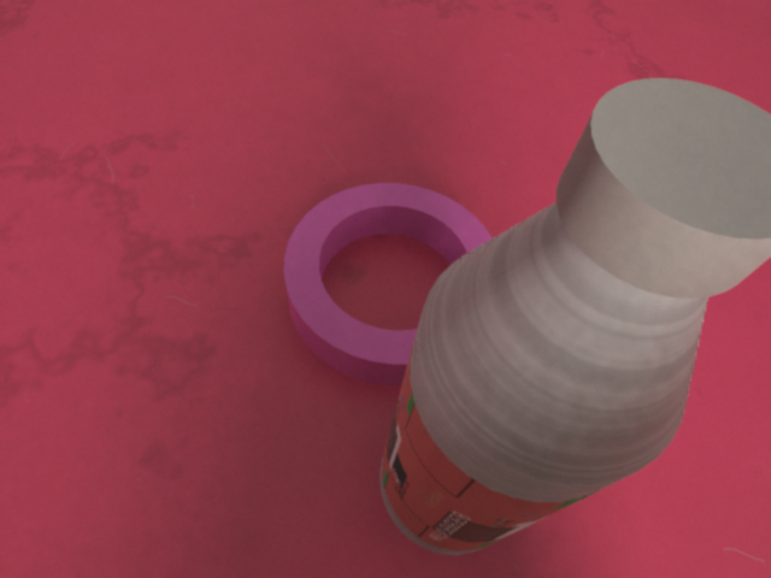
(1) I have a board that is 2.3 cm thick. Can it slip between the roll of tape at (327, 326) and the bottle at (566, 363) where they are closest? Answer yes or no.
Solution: no
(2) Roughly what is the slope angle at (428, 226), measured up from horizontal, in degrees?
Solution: 90
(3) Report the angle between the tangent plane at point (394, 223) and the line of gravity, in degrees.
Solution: 0
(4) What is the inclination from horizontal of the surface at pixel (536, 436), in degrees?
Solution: 65
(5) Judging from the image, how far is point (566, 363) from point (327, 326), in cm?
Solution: 15.8
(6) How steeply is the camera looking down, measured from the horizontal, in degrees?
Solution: 57
